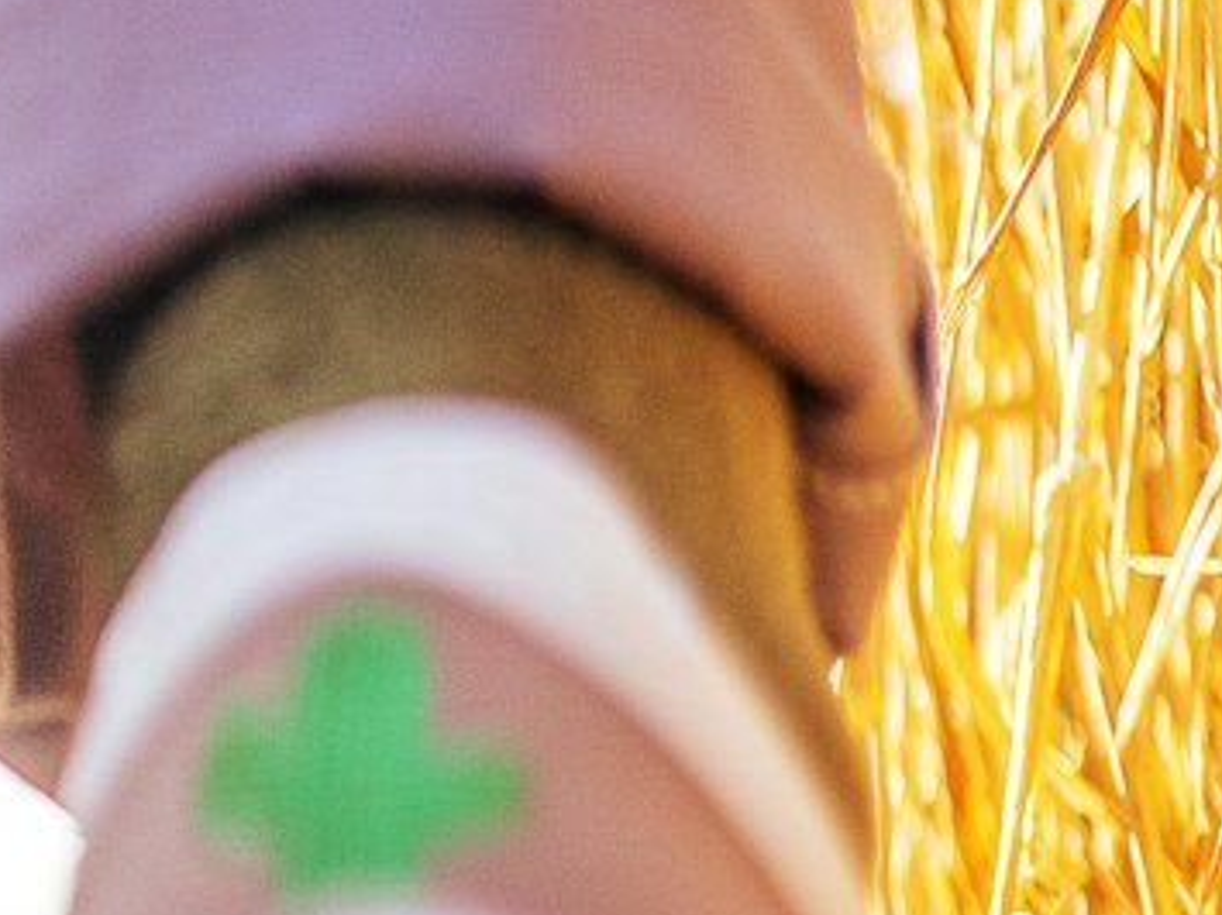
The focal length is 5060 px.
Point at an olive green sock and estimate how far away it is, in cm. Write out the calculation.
Pixel: (493, 345)
Endpoints: (142, 283), (803, 521)
Size in pixels = √((803 - 142)² + (521 - 283)²) = 703 px
True size ≈ 7.4 cm
Distance from the camera = focal length × true size / size in pixels = 5060 × 7.4 / 703 = 53.3 cm
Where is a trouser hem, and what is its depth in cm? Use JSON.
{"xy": [290, 101], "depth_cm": 52.4}
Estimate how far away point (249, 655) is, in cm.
50.7
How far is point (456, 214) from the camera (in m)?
0.530
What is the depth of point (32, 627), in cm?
58.6
